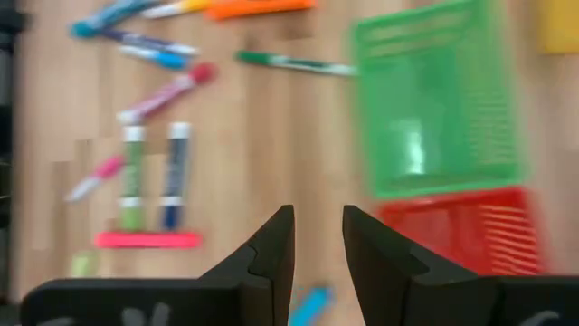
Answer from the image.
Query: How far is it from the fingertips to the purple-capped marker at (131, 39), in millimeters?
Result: ~361mm.
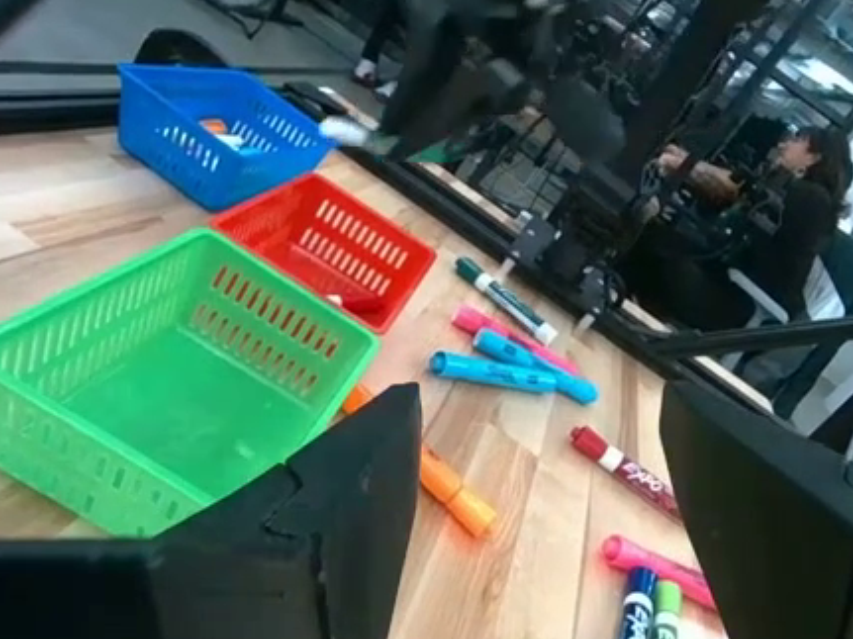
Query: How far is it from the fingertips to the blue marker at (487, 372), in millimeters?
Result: ~373mm.
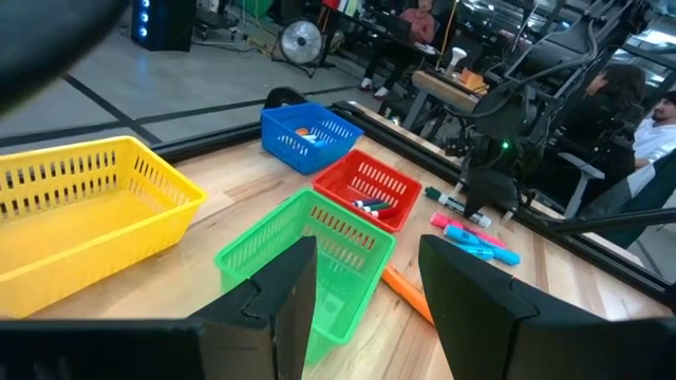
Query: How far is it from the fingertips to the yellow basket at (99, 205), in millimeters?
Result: ~311mm.
